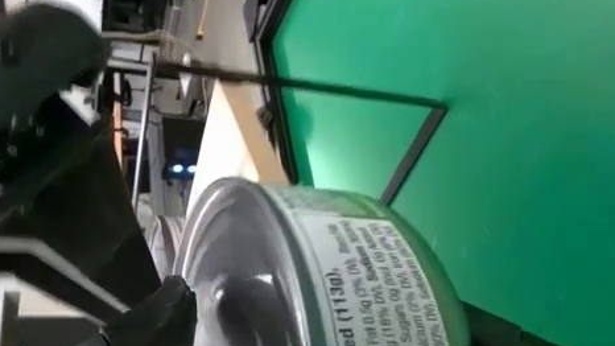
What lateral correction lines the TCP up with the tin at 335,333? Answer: 0.003 metres to the right, approximately.
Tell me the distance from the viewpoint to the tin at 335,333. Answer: Maybe 0.066 metres.
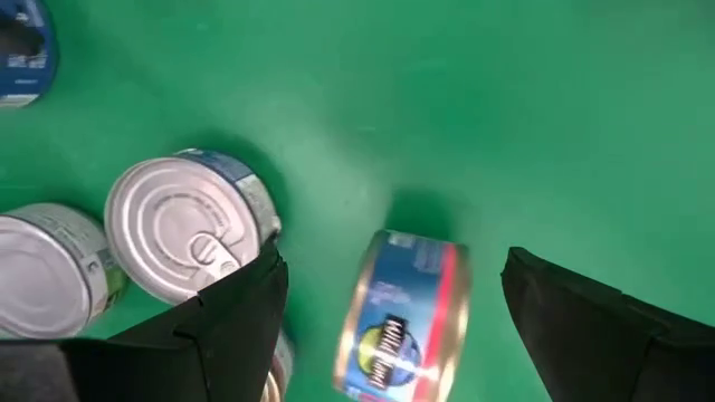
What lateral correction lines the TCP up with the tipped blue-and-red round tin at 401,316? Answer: 0.005 metres to the right, approximately.
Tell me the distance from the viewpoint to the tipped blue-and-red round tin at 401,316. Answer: Maybe 0.133 metres.
